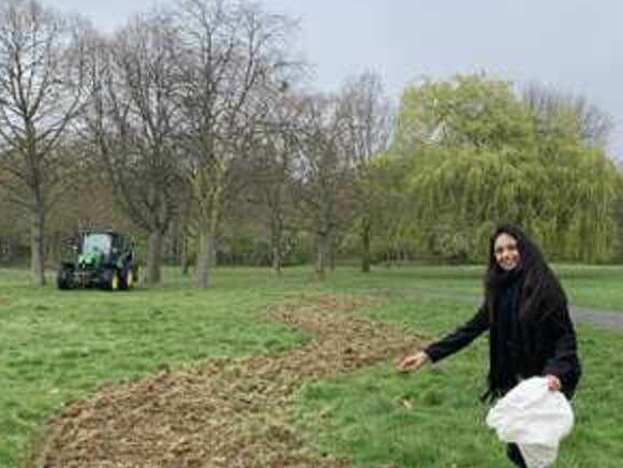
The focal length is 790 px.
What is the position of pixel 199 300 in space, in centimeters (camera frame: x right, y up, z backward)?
(-343, -206, -2436)

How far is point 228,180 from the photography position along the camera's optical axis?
3579 centimetres

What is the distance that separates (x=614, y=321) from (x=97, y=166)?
86.4ft

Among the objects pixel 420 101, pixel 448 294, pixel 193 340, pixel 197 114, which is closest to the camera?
pixel 193 340

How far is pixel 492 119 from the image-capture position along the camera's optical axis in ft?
137

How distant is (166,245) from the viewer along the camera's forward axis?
62.4 m

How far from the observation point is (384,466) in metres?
6.52

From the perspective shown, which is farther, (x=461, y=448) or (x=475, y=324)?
(x=461, y=448)

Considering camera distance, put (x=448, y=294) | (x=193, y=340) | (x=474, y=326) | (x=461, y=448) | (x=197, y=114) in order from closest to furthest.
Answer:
(x=474, y=326) < (x=461, y=448) < (x=193, y=340) < (x=448, y=294) < (x=197, y=114)

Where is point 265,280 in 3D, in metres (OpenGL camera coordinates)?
(-2.27, -2.35, -39.16)

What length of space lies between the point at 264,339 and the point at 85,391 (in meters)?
4.57

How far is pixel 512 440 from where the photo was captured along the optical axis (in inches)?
180

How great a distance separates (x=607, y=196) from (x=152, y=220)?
22.3 metres

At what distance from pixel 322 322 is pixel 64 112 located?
24.1 metres

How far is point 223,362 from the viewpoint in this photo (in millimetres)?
12222

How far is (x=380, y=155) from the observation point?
44.2 m

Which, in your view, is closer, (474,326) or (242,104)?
(474,326)

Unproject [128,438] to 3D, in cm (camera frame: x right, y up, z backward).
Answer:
(-187, -209, -797)

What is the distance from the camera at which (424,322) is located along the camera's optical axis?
1614 centimetres

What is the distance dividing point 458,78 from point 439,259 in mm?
14004

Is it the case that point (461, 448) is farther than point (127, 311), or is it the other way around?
point (127, 311)

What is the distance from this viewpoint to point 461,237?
3943cm

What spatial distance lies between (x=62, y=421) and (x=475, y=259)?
110 ft
